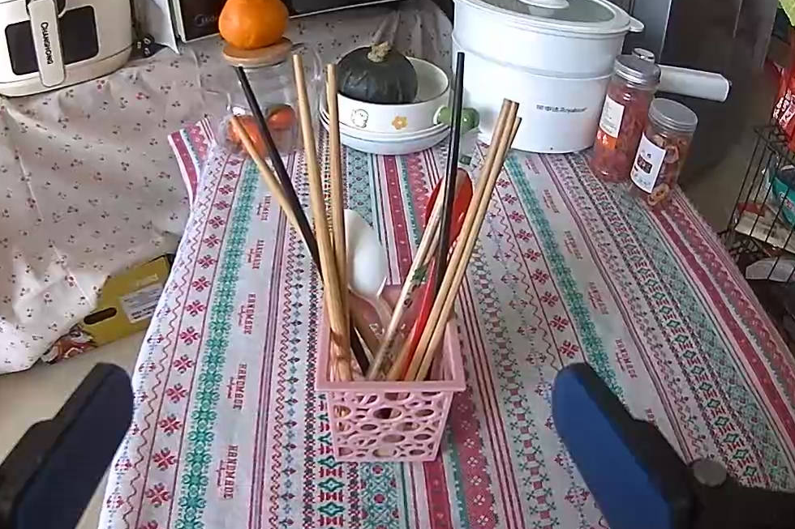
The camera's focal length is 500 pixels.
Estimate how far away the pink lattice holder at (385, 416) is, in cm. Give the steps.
Physical size ≈ 7.5 cm
Edge pixels: (318, 391), (460, 391)
Size in pixels = 460 - 318 = 142 px
Depth = focal length * physical size / size in pixels = 500 * 7.5 / 142 = 26.4 cm
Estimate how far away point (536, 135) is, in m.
0.55
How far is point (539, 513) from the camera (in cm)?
26.3
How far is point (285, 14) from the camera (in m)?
0.54
